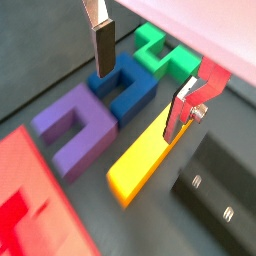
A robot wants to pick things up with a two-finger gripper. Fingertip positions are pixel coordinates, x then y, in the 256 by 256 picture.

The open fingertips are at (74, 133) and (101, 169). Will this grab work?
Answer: Yes

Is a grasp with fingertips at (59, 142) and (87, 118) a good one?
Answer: No

